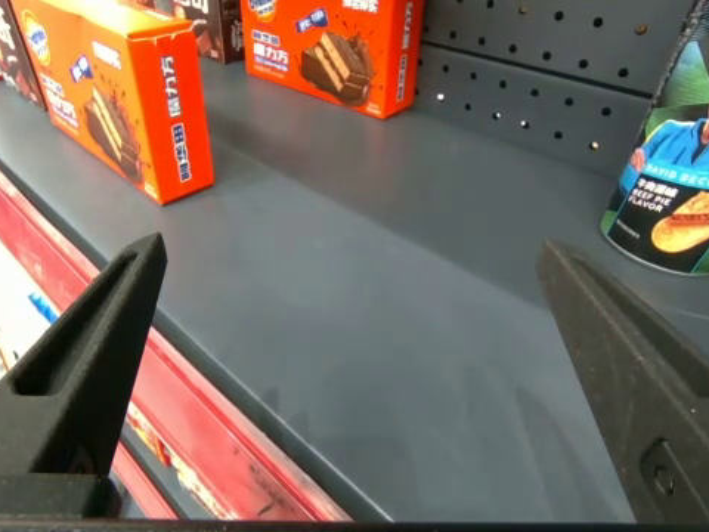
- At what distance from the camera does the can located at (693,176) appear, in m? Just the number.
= 0.234
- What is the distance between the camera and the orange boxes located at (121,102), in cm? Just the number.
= 26.1
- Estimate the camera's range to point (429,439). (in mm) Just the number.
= 169
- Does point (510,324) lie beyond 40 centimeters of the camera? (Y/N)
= N
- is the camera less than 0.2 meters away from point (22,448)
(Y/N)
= Y
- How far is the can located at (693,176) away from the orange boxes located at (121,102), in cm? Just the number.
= 29.4
